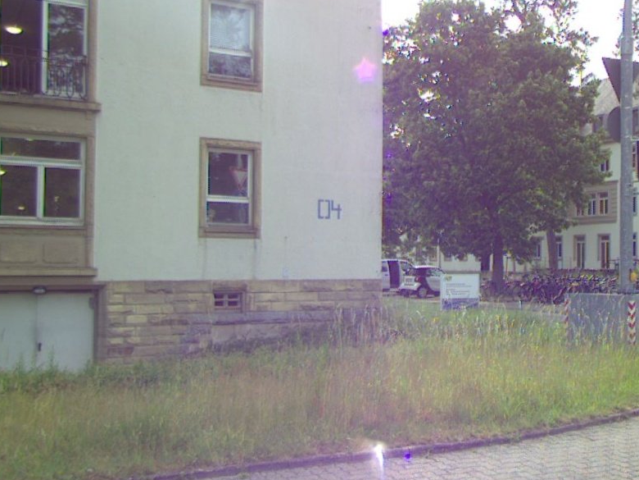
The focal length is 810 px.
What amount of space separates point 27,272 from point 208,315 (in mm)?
4042

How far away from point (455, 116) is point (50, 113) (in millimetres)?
21496

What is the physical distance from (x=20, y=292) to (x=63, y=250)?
125 cm

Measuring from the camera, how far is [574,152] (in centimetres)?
3197

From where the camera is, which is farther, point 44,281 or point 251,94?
point 251,94

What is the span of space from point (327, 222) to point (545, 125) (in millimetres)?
15230

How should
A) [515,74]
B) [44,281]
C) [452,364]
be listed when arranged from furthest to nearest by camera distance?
1. [515,74]
2. [44,281]
3. [452,364]

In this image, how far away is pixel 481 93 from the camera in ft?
106

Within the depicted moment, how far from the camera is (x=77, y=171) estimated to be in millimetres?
18308

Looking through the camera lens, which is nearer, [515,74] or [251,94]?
[251,94]

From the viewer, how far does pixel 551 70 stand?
32653mm

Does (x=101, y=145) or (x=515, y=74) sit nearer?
(x=101, y=145)

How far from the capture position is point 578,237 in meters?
71.7

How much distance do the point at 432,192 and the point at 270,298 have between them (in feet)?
47.4

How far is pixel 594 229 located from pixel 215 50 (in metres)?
54.8

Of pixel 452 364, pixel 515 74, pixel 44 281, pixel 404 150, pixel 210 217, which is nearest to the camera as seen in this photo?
pixel 452 364

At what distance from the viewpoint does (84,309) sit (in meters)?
18.5

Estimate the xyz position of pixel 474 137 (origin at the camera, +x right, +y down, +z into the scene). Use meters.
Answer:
(6.51, -4.12, 33.22)

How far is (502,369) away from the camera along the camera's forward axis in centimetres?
797

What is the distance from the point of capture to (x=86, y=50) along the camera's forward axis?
18.2 m

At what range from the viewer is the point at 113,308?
18.4 m

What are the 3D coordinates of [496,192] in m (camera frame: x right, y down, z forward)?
(8.03, -2.07, 35.87)

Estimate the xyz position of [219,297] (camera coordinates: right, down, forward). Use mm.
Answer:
(-2361, 1325, 19699)
